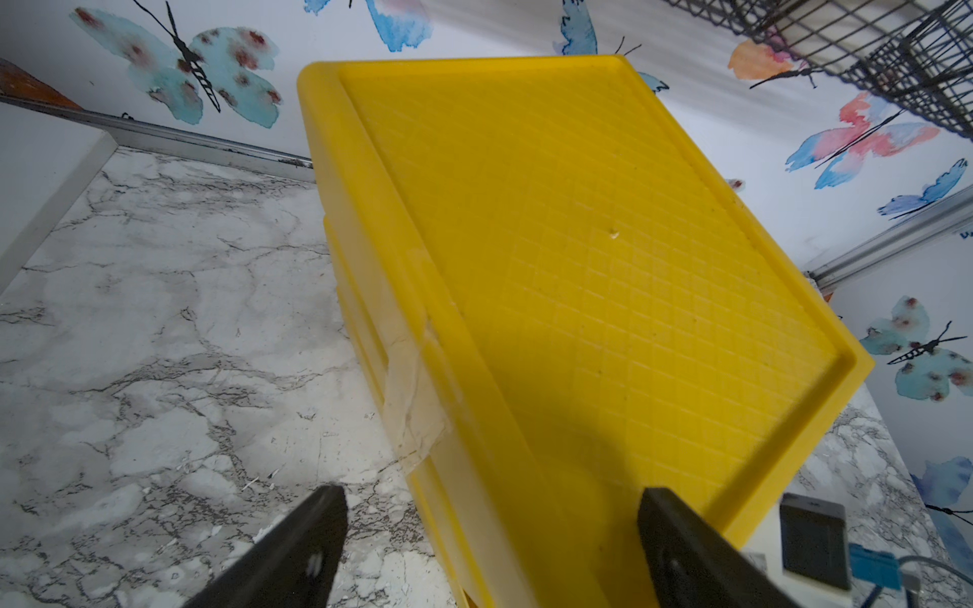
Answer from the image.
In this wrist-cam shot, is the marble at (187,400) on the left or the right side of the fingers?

Left

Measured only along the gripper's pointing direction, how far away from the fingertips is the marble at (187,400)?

Approx. 14.0 centimeters

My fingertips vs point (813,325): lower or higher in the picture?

Lower

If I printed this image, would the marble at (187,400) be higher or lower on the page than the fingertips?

Higher

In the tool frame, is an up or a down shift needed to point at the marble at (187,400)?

Down

